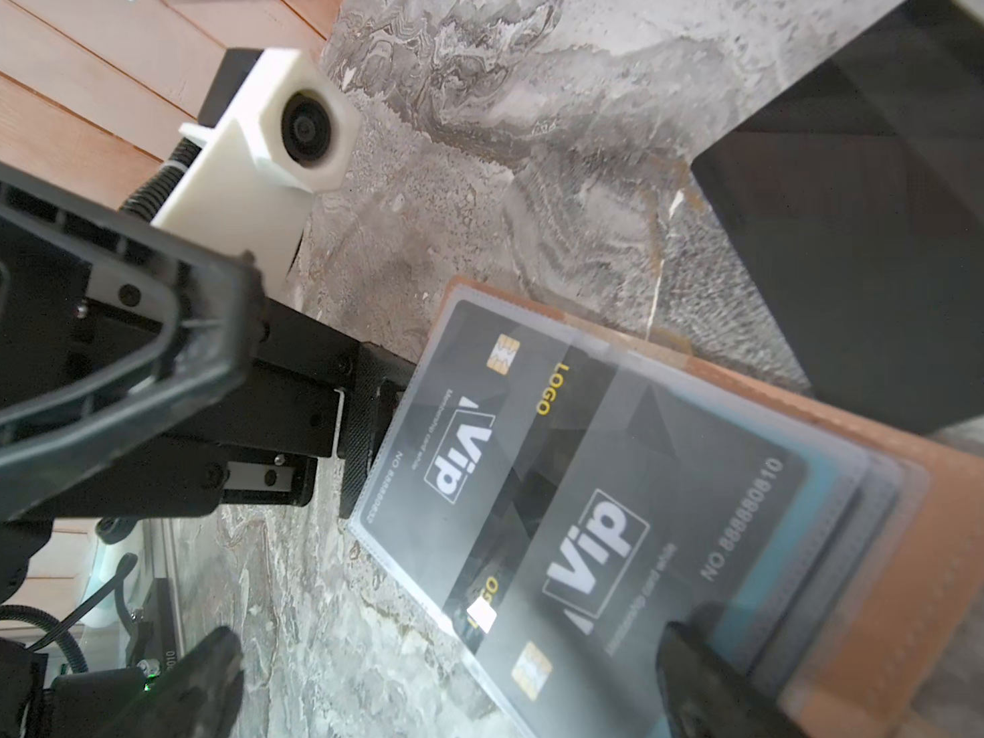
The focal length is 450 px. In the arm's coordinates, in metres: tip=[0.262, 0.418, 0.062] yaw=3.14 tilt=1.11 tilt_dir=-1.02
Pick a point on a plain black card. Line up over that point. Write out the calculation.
Plain black card: at (948, 208)
Where the gripper would land: (539, 639)
Gap right in the image ≈ 0.097 m
Gap up in the image ≈ 0.075 m
Image right, in the arm's axes = (cos(yaw), sin(yaw)) = (cos(3.14), sin(3.14)) = (-1.000, 0.002)
Image up, in the arm's axes = (-sin(yaw), cos(yaw)) = (-0.002, -1.000)
Move = gap right * image right + gap up * image up = 0.097 * (-1.000, 0.002) + 0.075 * (-0.002, -1.000) = (-0.097, -0.075) m
New position = tip + move = (0.262, 0.418) + (-0.097, -0.075) = (0.165, 0.343) m
Distance to move = sqrt((-0.097)^2 + (-0.075)^2) = 0.123 m
Lined up already (within 0.02 m)? 0.123 >= 0.02, so no
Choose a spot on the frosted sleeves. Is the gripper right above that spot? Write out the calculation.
Frosted sleeves: at (864, 479)
Where the gripper would land: (539, 639)
Gap right in the image ≈ 0.072 m
Gap up in the image ≈ 0.027 m
Image right, in the arm's axes = (cos(yaw), sin(yaw)) = (cos(3.14), sin(3.14)) = (-1.000, 0.002)
Image up, in the arm's axes = (-sin(yaw), cos(yaw)) = (-0.002, -1.000)
Move = gap right * image right + gap up * image up = 0.072 * (-1.000, 0.002) + 0.027 * (-0.002, -1.000) = (-0.072, -0.027) m
New position = tip + move = (0.262, 0.418) + (-0.072, -0.027) = (0.190, 0.391) m
Distance to move = sqrt((-0.072)^2 + (-0.027)^2) = 0.077 m
Lined up (within 0.02 m)? 0.077 >= 0.02, so no
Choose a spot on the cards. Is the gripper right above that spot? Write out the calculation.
Cards: at (600, 536)
Where the gripper would land: (539, 639)
Gap right in the image ≈ 0.020 m
Gap up in the image ≈ 0.022 m
Image right, in the arm's axes = (cos(yaw), sin(yaw)) = (cos(3.14), sin(3.14)) = (-1.000, 0.002)
Image up, in the arm's axes = (-sin(yaw), cos(yaw)) = (-0.002, -1.000)
Move = gap right * image right + gap up * image up = 0.020 * (-1.000, 0.002) + 0.022 * (-0.002, -1.000) = (-0.020, -0.022) m
New position = tip + move = (0.262, 0.418) + (-0.020, -0.022) = (0.242, 0.396) m
Distance to move = sqrt((-0.020)^2 + (-0.022)^2) = 0.030 m
Lined up (within 0.02 m)? 0.030 >= 0.02, so no
